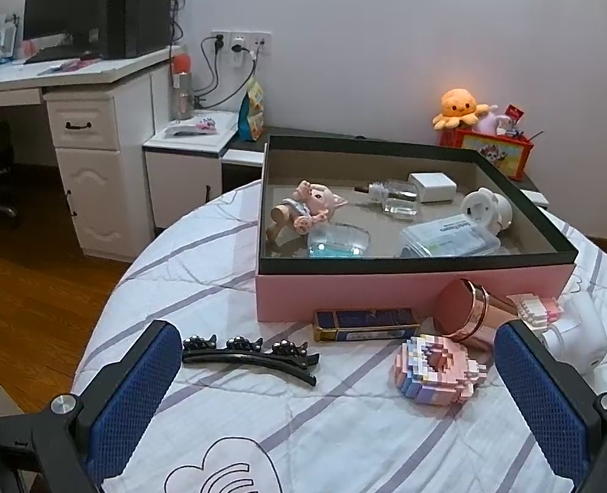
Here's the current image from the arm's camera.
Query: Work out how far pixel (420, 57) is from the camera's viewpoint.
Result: 127.5 centimetres.
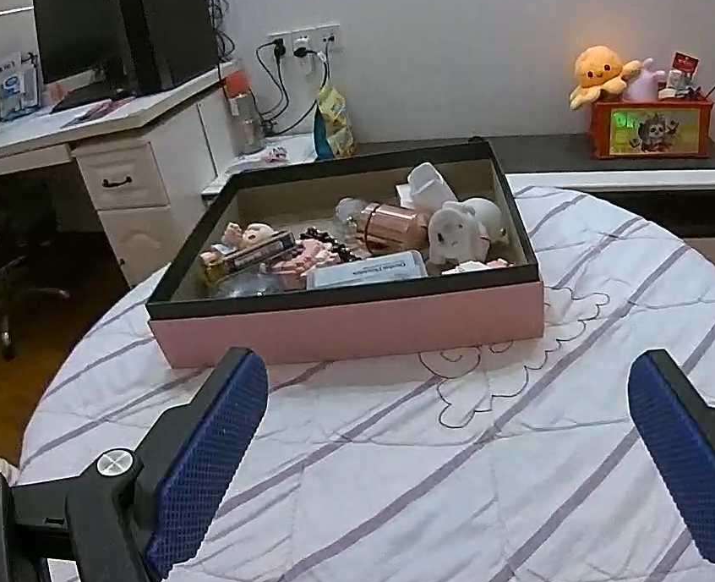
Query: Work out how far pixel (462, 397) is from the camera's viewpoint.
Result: 31.7 centimetres.
